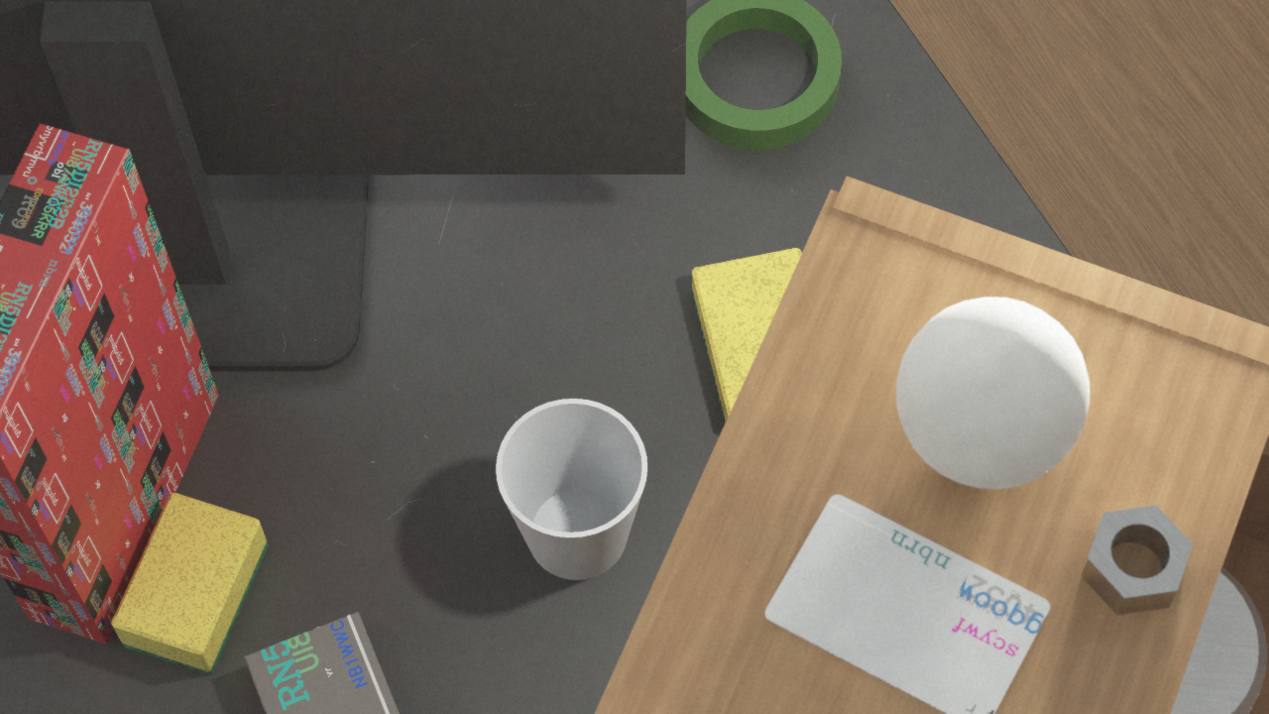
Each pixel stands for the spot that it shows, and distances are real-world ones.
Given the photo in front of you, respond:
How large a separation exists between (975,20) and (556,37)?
125.1 centimetres

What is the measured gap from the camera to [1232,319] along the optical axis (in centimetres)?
95.4

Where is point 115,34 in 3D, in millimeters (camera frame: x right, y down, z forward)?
(-269, -167, 1350)

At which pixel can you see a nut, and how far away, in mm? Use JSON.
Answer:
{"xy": [1146, 534], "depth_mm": 907}

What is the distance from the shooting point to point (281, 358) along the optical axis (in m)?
1.567

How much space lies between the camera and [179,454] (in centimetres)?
152.7

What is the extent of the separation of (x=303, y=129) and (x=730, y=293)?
275 millimetres

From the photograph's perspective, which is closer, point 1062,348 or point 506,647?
point 1062,348

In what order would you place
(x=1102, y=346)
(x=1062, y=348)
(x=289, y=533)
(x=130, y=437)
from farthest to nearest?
1. (x=289, y=533)
2. (x=130, y=437)
3. (x=1102, y=346)
4. (x=1062, y=348)

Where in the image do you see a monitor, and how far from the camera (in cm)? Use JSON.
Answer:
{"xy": [331, 116], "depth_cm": 146.4}

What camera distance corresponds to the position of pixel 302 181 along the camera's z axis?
5.319 ft

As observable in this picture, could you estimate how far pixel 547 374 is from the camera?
61.87 inches

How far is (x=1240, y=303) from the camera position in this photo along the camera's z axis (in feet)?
7.967

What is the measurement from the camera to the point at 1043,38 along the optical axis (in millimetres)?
2560

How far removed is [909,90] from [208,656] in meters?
0.568

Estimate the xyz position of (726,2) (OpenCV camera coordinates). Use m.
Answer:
(0.058, -0.226, 1.659)

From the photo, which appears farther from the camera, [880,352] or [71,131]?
[71,131]

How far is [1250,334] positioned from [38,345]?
60.3 centimetres

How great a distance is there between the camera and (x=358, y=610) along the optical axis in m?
1.506
